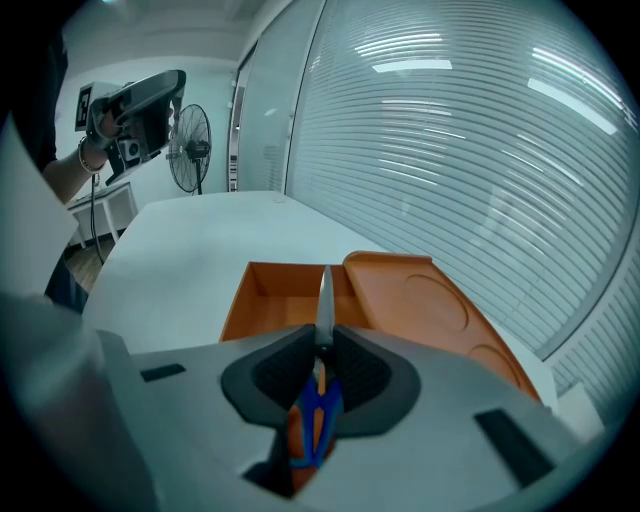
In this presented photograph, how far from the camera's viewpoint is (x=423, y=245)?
1.140ft

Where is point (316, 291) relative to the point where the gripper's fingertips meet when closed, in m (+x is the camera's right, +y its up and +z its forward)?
(-0.002, -0.001, 0.087)

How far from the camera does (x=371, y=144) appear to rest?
1.223 ft

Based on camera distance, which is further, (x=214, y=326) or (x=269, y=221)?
(x=269, y=221)

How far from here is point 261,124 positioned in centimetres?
75.6

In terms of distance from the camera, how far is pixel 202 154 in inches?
37.74

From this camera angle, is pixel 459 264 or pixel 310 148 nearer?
pixel 459 264

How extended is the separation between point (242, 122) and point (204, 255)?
143.8cm

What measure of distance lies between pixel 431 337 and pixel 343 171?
50.1 centimetres

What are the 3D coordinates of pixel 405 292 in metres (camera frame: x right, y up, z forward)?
(0.089, -0.045, 0.148)

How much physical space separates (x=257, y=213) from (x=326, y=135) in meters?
0.376

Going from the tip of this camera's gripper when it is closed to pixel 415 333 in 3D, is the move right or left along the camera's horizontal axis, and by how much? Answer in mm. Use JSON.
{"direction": "right", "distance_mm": 88}

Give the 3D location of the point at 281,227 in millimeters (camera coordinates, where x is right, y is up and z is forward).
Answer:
(-110, 61, 386)

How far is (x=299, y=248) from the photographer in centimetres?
31.7

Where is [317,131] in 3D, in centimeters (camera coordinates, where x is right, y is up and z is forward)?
(-2.2, 46.2, 49.4)

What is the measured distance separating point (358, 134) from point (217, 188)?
77.37 inches

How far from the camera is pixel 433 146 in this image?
0.858 feet

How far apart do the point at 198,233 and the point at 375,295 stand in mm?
368

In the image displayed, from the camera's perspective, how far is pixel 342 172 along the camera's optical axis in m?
0.474

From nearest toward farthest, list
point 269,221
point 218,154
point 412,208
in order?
point 412,208
point 269,221
point 218,154

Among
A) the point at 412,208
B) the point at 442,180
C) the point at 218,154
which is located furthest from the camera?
the point at 218,154

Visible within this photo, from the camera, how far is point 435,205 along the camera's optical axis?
0.993 ft

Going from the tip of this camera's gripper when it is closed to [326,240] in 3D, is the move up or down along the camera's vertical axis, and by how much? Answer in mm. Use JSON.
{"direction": "up", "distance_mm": 78}

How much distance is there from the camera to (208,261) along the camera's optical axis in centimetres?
21.8

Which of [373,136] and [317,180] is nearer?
[373,136]

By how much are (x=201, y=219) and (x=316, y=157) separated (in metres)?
0.458

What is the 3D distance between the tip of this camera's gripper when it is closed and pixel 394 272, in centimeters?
11.7
